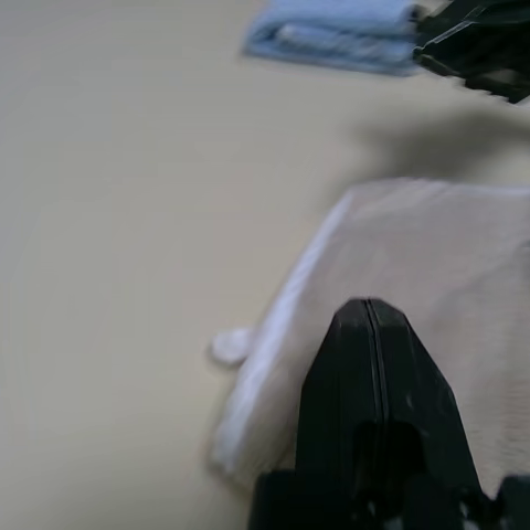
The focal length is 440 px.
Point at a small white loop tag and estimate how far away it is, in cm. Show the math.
Pixel: (232, 347)
Endpoints: (209, 346), (250, 346)
Size in pixels = 250 − 209 = 41 px
Physical size ≈ 1.8 cm
Depth = focal length × physical size / size in pixels = 440 × 1.8 / 41 = 19.3 cm
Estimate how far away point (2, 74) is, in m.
0.377
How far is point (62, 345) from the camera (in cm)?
18.9
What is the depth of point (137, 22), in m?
0.502
